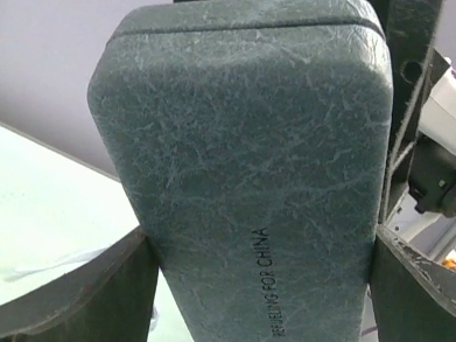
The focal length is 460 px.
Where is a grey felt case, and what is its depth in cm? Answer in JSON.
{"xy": [243, 111], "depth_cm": 10.2}
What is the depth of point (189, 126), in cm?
10.5
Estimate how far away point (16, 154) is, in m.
0.82
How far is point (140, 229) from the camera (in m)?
0.13
